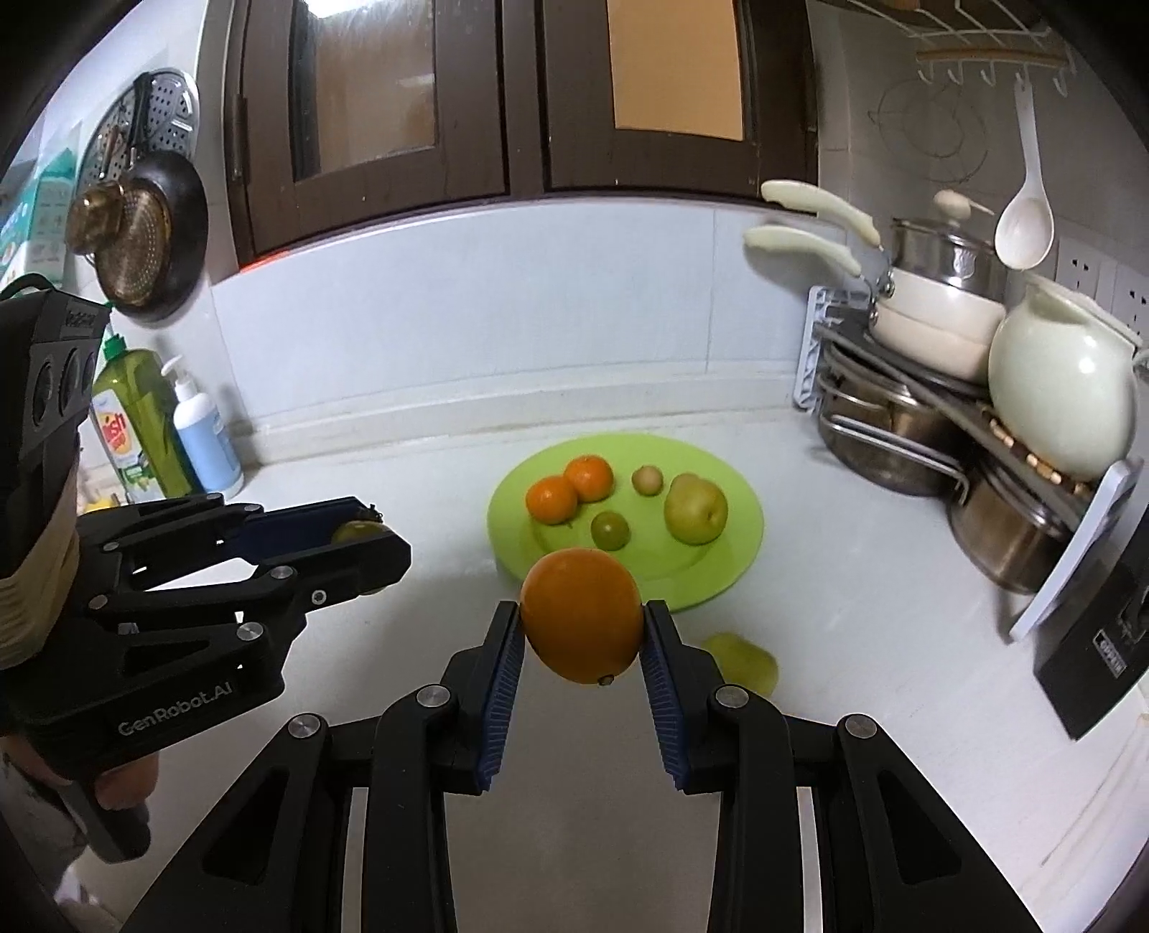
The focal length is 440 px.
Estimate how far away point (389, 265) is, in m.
0.380
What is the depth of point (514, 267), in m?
0.404
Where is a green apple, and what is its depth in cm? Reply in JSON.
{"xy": [696, 509], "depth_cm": 30.5}
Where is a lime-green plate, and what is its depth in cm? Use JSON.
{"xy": [684, 575], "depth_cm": 29.6}
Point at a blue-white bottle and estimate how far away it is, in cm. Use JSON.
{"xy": [209, 468], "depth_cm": 38.1}
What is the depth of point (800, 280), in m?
0.437
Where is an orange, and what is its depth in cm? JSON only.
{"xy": [580, 603], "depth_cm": 10.2}
